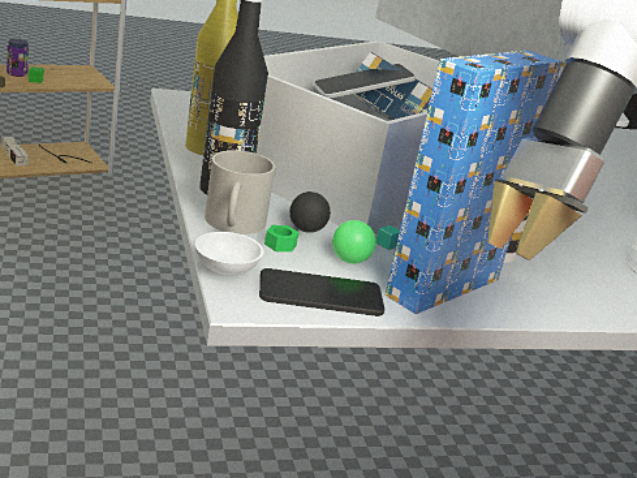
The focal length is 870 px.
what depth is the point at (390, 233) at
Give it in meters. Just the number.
1.2
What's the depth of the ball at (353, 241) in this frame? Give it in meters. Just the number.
1.1
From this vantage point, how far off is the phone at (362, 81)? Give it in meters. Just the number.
1.4
